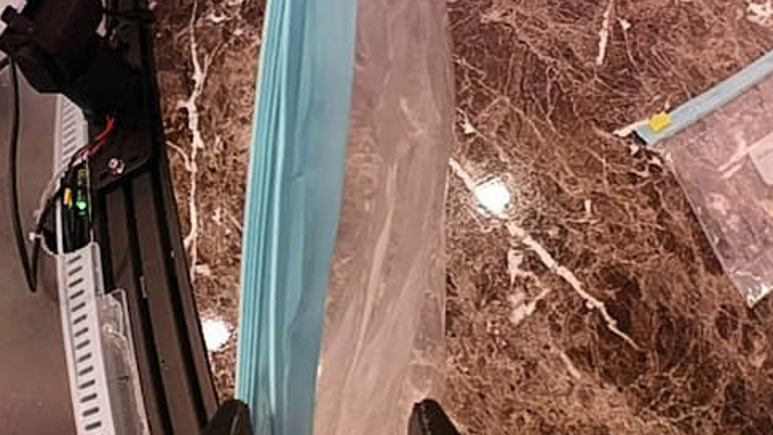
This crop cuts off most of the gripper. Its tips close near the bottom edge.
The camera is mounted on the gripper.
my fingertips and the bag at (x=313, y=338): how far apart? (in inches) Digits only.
0.7
